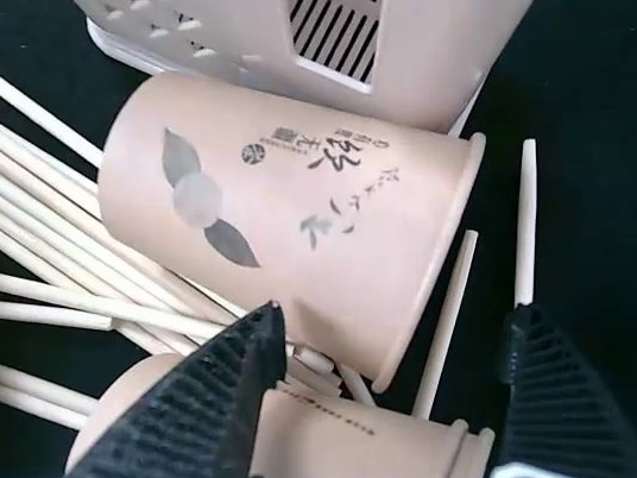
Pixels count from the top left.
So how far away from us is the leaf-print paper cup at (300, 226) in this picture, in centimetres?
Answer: 12.8 cm.
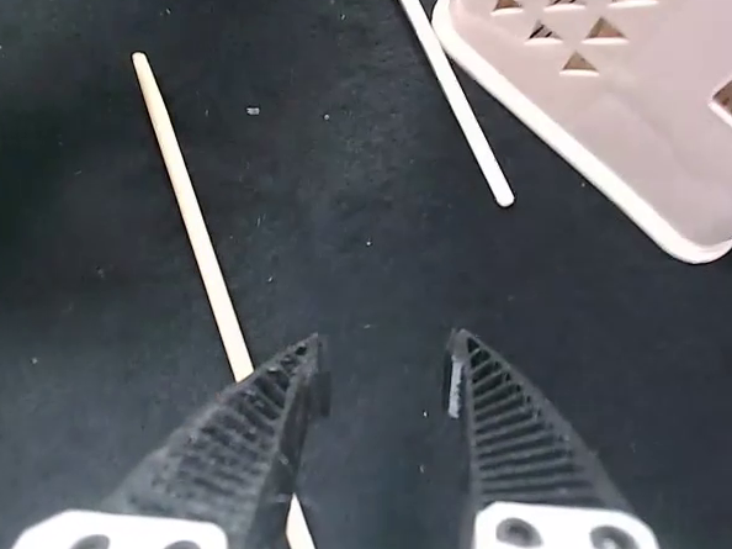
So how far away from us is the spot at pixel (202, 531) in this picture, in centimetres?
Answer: 7.6 cm.
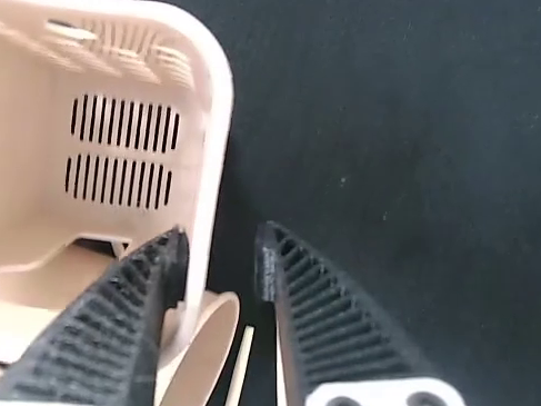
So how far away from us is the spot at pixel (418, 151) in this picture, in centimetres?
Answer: 26.0 cm.
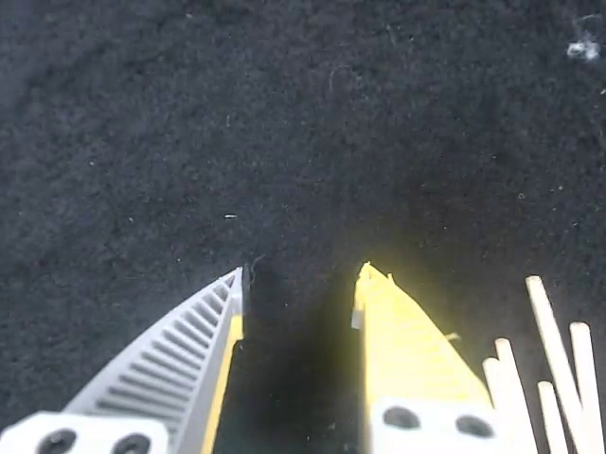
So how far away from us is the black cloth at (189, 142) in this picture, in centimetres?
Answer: 12.0 cm.
